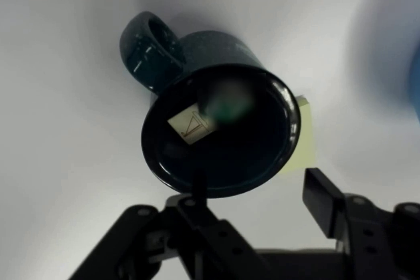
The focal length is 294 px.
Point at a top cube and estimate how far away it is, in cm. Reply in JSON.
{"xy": [189, 125], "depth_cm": 23.6}
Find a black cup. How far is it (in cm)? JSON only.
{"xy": [234, 160], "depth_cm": 22.9}
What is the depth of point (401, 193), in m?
0.395
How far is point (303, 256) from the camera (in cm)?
9.4
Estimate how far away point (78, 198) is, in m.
0.338
